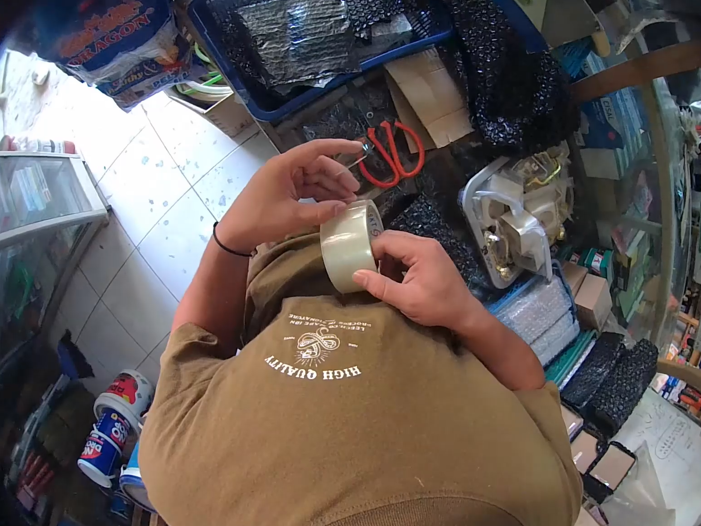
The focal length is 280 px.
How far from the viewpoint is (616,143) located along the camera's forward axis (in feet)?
1.009

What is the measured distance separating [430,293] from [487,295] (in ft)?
1.318

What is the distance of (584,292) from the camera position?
0.452 metres

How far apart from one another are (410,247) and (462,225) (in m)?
0.306

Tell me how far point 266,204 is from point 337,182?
0.080 m

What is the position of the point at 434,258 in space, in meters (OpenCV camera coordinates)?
(0.071, -0.004, 0.231)

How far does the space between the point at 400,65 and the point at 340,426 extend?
1.480 ft

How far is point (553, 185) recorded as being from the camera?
1.297 feet

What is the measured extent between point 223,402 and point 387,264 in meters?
0.197

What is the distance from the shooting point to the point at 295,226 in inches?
9.50

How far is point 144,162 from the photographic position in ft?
3.117

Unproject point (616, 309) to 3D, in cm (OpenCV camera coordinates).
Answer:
(82.0, 14.1, 55.7)

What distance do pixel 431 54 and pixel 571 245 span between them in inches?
22.35

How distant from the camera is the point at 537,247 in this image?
414 mm

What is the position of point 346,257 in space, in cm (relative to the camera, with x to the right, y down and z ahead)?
(-0.4, -0.5, 25.6)

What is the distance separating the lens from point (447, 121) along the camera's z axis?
1.233 ft

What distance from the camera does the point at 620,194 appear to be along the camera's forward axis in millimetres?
424

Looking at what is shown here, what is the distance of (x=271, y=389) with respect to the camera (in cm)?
15.2
